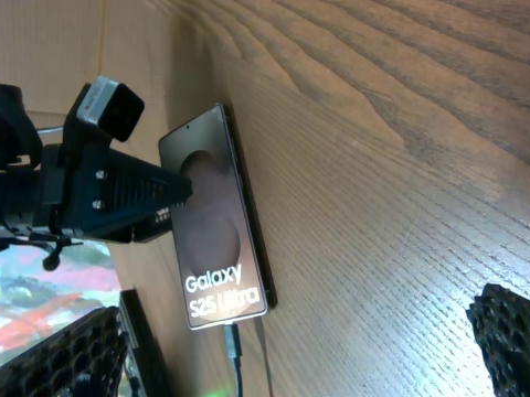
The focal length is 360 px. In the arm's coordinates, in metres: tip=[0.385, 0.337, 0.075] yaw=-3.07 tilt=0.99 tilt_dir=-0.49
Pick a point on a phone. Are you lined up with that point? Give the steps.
Phone: at (223, 243)
Spot straight below the gripper: (444, 287)
Gap right in the picture ≈ -0.165 m
Gap up in the picture ≈ 0.006 m
Picture right, in the arm's axes = (cos(yaw), sin(yaw)) = (cos(-3.07), sin(-3.07)) = (-0.997, -0.072)
Picture up, in the arm's axes = (-sin(yaw), cos(yaw)) = (0.072, -0.997)
Move = gap right × picture right + gap up × picture up = -0.165 × (-0.997, -0.072) + 0.006 × (0.072, -0.997) = (0.165, 0.006) m
Target = tip + move = (0.385, 0.337) + (0.165, 0.006) = (0.550, 0.343) m
Distance to move = √(0.165² + 0.006²) = 0.165 m
Lined up (within 0.02 m)? 0.165 ≥ 0.02, so no
